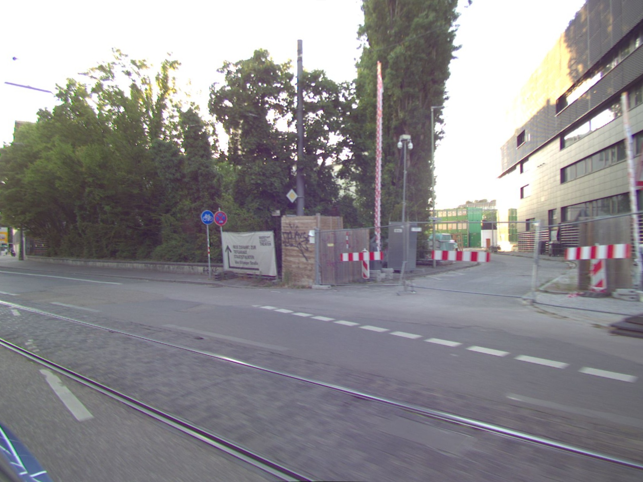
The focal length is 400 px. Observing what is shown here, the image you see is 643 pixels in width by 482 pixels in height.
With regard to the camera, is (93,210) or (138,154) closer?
(138,154)

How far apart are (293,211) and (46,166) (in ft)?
67.9

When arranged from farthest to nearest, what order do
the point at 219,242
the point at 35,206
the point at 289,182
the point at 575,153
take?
the point at 35,206, the point at 575,153, the point at 219,242, the point at 289,182

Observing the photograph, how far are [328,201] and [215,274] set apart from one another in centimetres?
647

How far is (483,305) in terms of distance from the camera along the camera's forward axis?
9.78 meters

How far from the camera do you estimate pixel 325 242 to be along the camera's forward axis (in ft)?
46.6

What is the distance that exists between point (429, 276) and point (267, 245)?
8128mm

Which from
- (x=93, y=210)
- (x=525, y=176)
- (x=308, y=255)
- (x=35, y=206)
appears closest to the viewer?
(x=308, y=255)

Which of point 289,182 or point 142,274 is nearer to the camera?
point 289,182

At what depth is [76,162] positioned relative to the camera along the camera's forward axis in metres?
22.2

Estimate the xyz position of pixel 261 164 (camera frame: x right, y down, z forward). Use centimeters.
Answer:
(-250, -311, 1683)

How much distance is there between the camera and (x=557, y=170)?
3717 cm

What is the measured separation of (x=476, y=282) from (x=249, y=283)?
349 inches

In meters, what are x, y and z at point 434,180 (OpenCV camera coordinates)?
(7.38, -3.83, 26.20)

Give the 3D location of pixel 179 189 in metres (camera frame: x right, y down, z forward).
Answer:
(-7.85, -2.78, 22.18)

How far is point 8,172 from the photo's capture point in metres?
34.7

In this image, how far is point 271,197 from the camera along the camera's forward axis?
1734 centimetres

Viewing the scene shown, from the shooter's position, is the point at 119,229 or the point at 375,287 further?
the point at 119,229

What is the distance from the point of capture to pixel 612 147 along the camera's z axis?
28103mm

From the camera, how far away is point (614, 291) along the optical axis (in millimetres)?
10251

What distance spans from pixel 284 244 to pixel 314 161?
3.67 metres

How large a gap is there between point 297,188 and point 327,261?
4221mm

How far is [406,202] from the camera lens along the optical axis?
2124 centimetres
